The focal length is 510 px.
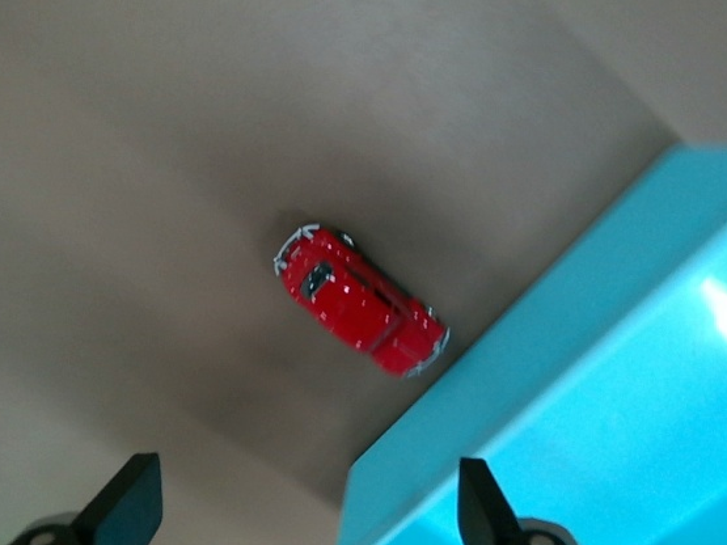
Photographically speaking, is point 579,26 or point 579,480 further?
point 579,480

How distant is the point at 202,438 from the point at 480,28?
31.2 centimetres

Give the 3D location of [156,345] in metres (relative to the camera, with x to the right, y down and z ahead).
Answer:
(-0.136, 0.048, 0.327)

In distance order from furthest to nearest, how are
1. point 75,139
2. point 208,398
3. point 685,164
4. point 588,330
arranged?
point 208,398 → point 75,139 → point 685,164 → point 588,330

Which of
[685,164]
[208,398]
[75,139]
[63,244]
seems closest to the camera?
[685,164]

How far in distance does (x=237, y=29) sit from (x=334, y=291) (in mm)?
145

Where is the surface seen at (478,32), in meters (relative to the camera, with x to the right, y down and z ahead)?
(0.059, -0.122, 0.262)

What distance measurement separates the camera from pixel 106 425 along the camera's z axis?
350mm

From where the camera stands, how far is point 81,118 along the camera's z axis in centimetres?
27.7

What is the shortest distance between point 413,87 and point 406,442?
0.674 feet

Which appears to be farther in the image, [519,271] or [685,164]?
[519,271]

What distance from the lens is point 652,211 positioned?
10.01 inches

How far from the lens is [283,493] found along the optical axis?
370 millimetres

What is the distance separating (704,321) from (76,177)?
1.268 ft

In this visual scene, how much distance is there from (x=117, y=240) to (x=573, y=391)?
30.5 centimetres

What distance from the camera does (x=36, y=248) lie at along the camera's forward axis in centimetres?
30.4

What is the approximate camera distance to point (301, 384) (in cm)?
33.7

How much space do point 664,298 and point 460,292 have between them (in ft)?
0.40

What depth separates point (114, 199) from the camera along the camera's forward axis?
11.55 inches

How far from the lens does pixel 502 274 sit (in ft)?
1.01

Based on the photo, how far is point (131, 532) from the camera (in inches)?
4.93

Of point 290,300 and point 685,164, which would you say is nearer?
point 685,164

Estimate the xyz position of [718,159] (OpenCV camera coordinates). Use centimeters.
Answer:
(16.4, -5.2, 23.9)
